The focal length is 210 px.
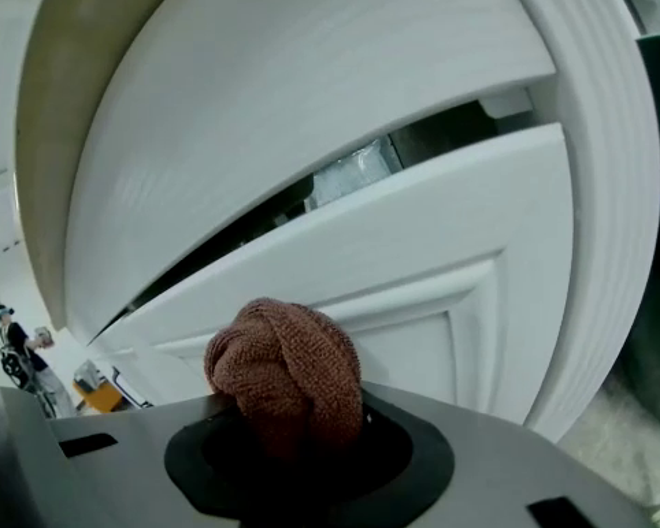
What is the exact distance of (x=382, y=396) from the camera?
0.080m

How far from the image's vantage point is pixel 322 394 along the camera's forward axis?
0.230 feet

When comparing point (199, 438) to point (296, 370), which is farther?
point (296, 370)

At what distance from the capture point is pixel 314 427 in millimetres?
69

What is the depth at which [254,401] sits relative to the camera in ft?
0.218

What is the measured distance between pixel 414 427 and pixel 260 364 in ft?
0.204

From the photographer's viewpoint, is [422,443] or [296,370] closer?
[422,443]

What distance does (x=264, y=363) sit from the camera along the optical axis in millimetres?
74

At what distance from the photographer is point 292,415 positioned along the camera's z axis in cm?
6.9

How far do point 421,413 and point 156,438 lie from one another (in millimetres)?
94

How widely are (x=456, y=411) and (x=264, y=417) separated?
0.076 m

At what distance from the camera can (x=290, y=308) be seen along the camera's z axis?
8.3 cm

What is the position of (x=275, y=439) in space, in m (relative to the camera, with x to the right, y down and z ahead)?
(-0.021, 0.072, 0.066)

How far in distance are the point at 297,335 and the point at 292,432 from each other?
0.042 meters

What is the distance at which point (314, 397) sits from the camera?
2.81 inches

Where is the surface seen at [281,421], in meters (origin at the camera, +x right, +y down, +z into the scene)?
(-0.018, 0.063, 0.067)

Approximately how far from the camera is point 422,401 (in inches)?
2.88

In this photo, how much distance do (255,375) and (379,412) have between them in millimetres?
51

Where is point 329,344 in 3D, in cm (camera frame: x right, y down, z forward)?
(0.0, 3.1, 7.7)

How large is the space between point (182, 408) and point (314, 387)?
5.3 cm
